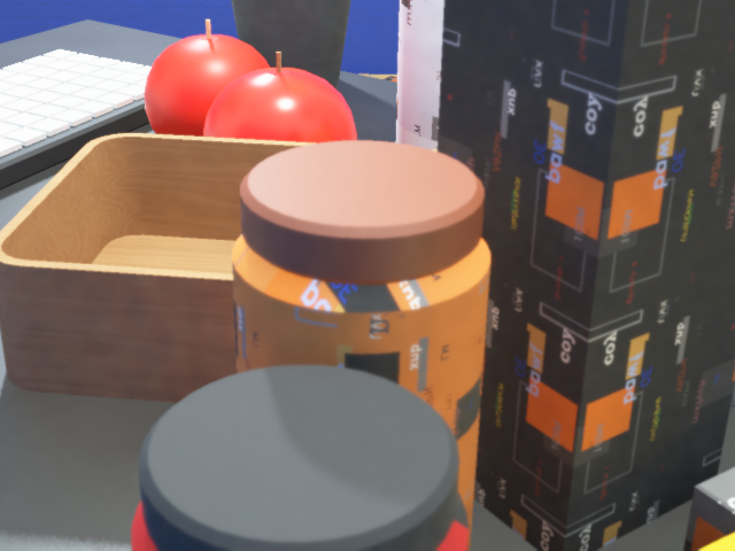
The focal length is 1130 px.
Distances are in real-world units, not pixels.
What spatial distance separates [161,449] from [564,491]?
14.3cm

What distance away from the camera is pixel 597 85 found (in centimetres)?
27.9

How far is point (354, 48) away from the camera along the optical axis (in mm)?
2893

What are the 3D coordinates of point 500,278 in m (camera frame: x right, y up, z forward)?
(0.039, -0.001, 0.330)

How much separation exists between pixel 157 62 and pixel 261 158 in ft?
0.43

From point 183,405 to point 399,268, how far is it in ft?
0.19

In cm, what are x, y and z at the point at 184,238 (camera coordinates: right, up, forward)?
(-8.8, 1.8, 54.4)

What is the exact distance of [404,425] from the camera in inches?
9.51

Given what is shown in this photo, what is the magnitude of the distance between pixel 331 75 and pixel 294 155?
473 mm

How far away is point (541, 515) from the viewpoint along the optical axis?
0.34 meters

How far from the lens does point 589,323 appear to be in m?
0.30

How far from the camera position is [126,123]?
26.70 inches

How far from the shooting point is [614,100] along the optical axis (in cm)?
27.5

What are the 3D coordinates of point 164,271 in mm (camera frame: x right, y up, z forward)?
(-72, 1, 400)

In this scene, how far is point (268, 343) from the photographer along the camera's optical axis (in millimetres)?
277

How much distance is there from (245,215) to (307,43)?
1.567 ft

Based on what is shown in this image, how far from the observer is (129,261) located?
1.708 feet
